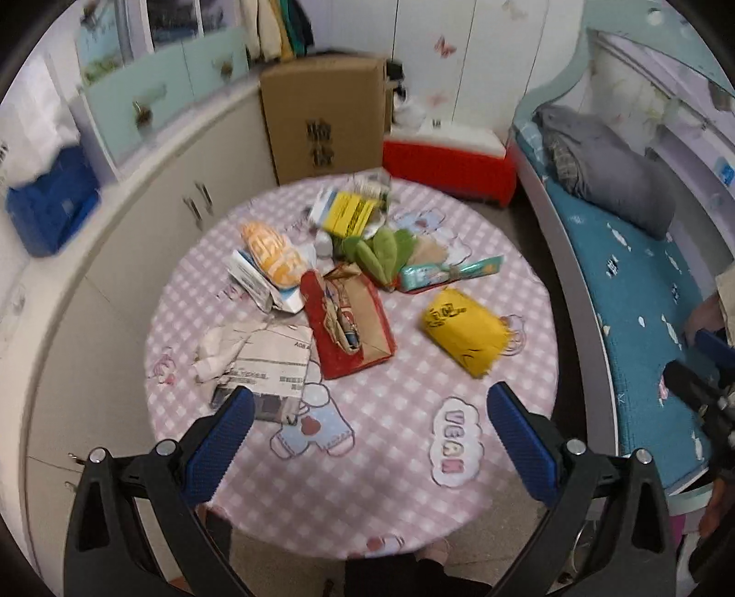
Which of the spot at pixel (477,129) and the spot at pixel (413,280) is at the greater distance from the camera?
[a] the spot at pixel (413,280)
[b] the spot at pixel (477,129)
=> b
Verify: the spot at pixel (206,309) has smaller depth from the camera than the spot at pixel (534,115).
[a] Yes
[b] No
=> a
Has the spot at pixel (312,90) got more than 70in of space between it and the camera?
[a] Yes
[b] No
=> b
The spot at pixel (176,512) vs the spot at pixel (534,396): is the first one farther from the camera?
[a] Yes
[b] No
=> b
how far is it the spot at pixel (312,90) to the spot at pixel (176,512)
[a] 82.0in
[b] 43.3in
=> b
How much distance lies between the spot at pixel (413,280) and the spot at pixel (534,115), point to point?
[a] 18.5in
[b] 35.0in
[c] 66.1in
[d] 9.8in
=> c
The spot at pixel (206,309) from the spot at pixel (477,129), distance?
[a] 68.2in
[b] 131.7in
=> a
